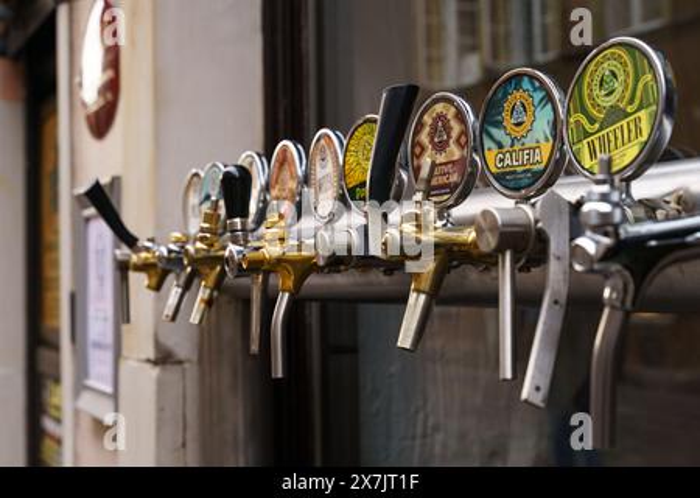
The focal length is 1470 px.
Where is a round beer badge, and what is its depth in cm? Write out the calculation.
Location: (619, 108)
Endpoints: (591, 176), (637, 39)
Span in pixels = sqrt((637 - 591)^2 + (176 - 39)^2) = 145 px
Real span ≈ 9.6 cm
Depth = focal length * real span / span in pixels = 1470 * 9.6 / 145 = 97.3 cm
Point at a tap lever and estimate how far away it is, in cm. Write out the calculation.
Location: (551, 298)
Endpoints: (539, 405), (560, 196)
Span in pixels = sqrt((560 - 539)^2 + (405 - 196)^2) = 210 px
Real span ≈ 13.3 cm
Depth = focal length * real span / span in pixels = 1470 * 13.3 / 210 = 93.1 cm
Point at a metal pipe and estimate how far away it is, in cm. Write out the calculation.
Location: (506, 315)
Endpoints: (506, 251), (506, 378)
Span in pixels = 378 - 251 = 127 px
Real span ≈ 8.4 cm
Depth = focal length * real span / span in pixels = 1470 * 8.4 / 127 = 97.2 cm
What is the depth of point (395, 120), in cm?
110.3
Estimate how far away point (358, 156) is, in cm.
128.0
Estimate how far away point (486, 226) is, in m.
0.96
